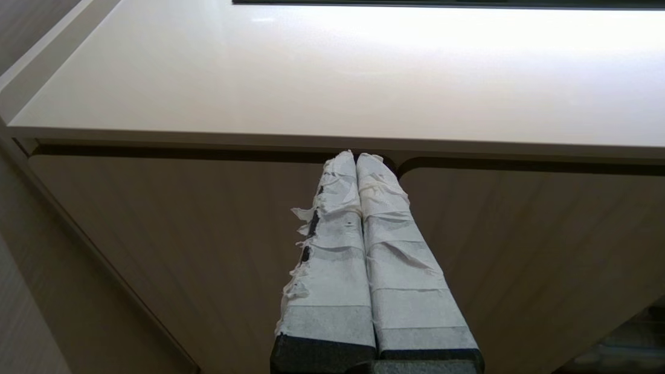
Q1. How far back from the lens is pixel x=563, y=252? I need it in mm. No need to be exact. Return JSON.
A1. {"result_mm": 506}

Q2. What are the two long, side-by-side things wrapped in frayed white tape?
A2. Gripper fingers

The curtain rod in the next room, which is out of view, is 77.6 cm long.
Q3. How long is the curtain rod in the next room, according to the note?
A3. The curtain rod is 77.6 cm long.

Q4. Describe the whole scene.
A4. A gripper with two taped fingers, held close together, points toward a cabinet with two closed doors. The cabinet has a pale, glossy top that reflects bright light, while its front is in shadow. Part of a dark object is visible at the top edge of the view.

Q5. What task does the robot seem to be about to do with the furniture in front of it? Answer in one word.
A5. Opening

